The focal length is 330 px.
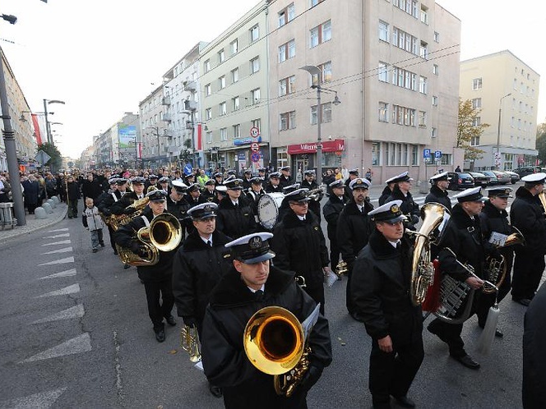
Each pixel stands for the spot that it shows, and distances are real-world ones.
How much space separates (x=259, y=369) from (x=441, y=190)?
5.98 m

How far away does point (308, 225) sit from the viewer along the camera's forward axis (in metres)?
4.58

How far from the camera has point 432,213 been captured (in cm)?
361

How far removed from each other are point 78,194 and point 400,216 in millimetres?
17134

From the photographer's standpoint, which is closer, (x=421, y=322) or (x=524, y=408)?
(x=524, y=408)

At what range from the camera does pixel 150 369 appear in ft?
13.2

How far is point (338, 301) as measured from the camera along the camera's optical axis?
18.3 feet

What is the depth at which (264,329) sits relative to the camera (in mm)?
2010

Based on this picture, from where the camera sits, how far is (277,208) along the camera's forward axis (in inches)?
270

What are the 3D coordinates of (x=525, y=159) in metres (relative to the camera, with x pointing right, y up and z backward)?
(47.19, 8.38, -59.56)

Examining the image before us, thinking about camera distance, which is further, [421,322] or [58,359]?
[58,359]

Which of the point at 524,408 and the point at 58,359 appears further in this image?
the point at 58,359

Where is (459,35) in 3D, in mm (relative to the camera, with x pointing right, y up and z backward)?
(22836, 20702, -39318)

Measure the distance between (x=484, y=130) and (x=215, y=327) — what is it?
201ft

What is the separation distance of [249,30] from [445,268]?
38706 mm

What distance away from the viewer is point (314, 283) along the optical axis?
14.3 feet

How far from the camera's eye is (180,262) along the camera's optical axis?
3581 mm

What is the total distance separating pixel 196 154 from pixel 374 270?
160 feet

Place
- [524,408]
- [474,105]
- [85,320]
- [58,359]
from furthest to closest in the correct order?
1. [474,105]
2. [85,320]
3. [58,359]
4. [524,408]

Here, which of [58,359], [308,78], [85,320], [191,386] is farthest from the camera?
[308,78]

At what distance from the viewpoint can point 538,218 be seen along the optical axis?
485 centimetres

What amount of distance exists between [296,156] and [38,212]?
21604 millimetres

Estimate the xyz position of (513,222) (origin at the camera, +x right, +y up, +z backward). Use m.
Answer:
(3.79, -0.28, -5.02)
